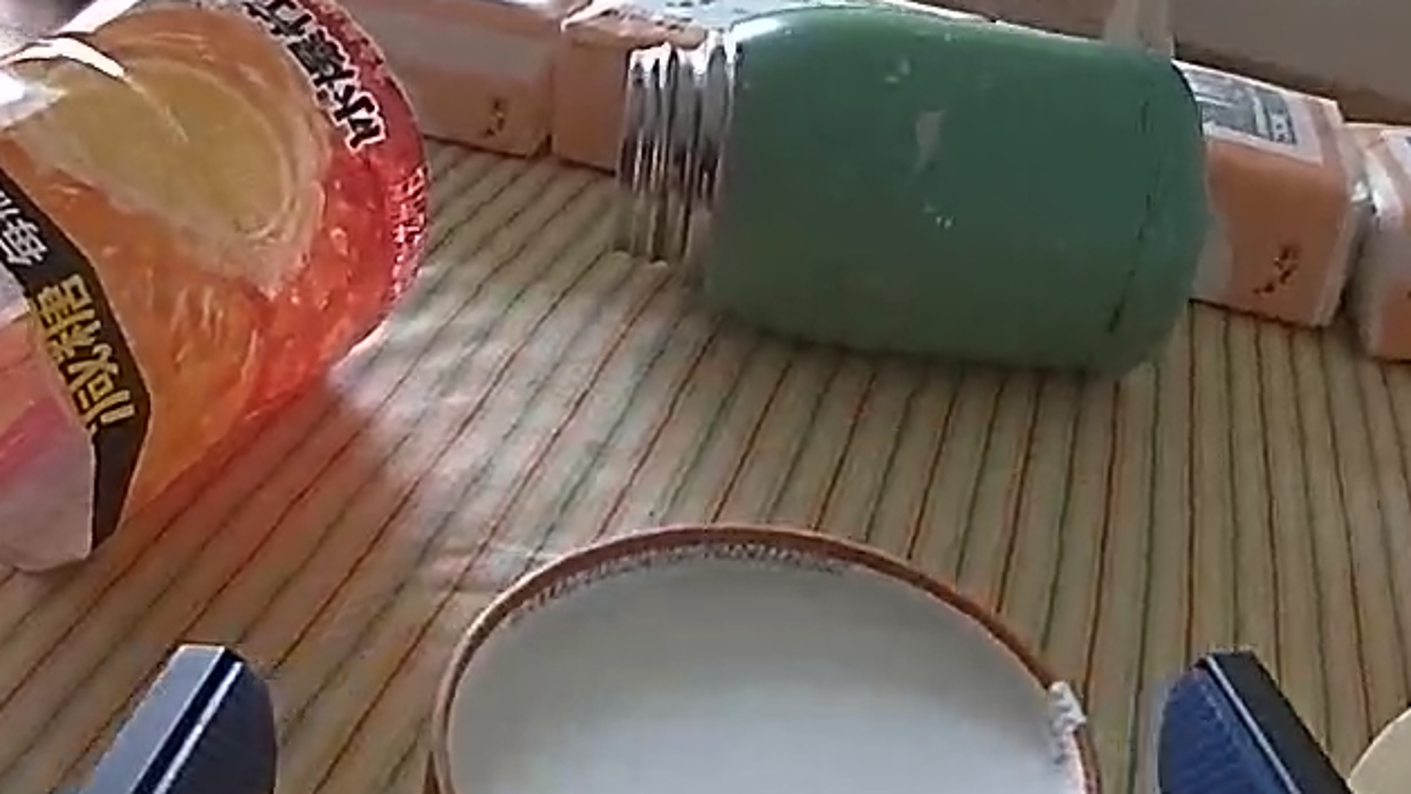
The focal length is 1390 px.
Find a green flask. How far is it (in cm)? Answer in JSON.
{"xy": [846, 173], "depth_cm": 27.5}
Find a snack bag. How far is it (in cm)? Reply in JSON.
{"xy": [61, 274], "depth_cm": 18.2}
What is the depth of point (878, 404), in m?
0.297
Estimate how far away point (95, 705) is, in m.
0.193
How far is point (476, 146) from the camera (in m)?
0.383
